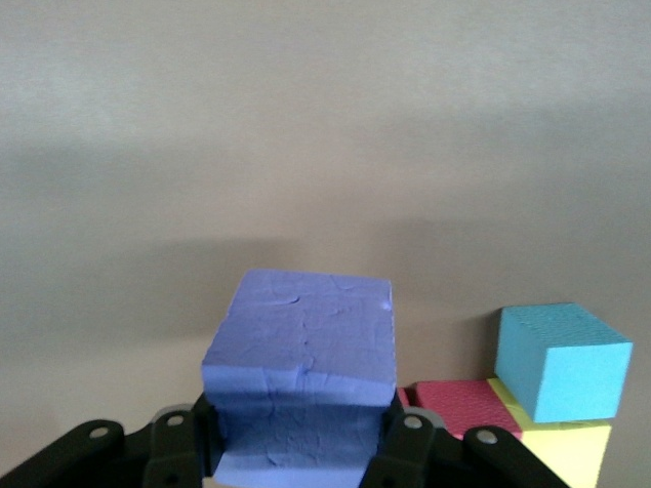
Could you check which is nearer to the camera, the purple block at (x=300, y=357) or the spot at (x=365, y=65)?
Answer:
The purple block at (x=300, y=357)
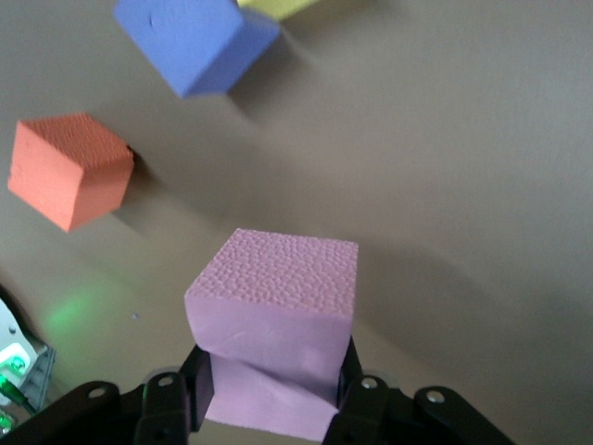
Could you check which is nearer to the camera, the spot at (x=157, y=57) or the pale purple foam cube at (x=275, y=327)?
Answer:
The pale purple foam cube at (x=275, y=327)
